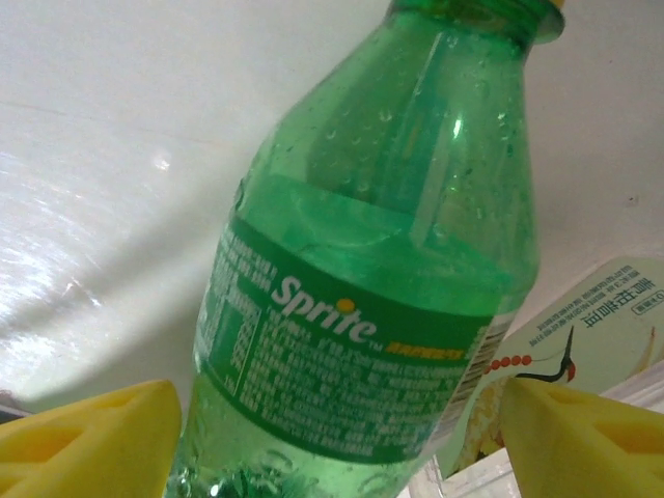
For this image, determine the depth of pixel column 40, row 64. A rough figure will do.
4 inches.

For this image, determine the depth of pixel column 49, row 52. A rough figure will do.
4 inches.

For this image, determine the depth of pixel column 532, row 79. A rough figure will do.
4 inches.

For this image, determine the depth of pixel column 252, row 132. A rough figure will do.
4 inches.

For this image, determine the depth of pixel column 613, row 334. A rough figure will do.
5 inches.

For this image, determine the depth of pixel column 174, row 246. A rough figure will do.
4 inches.

